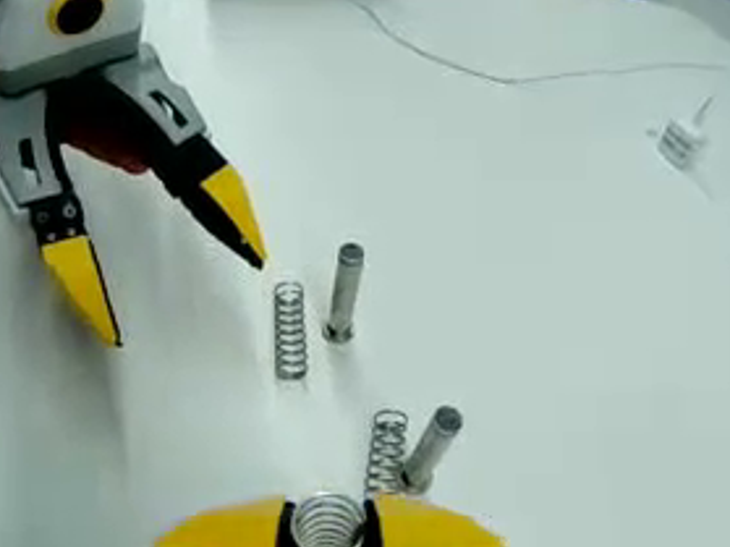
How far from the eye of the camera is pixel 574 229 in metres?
0.370

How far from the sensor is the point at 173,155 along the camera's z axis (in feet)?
0.779

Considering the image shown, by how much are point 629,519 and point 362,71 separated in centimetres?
42.3

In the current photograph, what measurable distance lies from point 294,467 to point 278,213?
16.7cm

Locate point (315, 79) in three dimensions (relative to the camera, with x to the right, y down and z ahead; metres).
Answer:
(-0.043, -0.172, 0.468)

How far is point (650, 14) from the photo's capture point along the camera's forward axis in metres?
0.855

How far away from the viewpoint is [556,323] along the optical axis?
308mm

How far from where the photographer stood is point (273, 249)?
31.8cm

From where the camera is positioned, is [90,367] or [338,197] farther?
[338,197]

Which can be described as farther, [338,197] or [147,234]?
[338,197]

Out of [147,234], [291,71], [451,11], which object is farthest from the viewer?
[451,11]

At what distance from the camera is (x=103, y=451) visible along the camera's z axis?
21.8 cm

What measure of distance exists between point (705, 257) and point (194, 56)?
0.484 meters

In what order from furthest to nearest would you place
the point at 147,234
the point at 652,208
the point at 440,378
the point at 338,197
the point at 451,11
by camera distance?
the point at 451,11 > the point at 652,208 > the point at 338,197 > the point at 147,234 > the point at 440,378

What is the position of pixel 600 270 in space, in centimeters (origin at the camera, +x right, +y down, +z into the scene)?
(15.7, 0.0, 34.5)

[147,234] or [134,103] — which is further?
[147,234]

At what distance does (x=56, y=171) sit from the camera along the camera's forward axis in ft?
0.691

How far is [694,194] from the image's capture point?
1.415 ft

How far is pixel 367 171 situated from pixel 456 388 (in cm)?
17.7

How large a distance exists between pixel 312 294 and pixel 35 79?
18.2cm

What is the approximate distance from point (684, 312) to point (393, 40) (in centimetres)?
39.9

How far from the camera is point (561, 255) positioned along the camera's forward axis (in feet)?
1.145

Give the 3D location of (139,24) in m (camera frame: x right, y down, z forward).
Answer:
(-0.107, -0.118, 0.227)
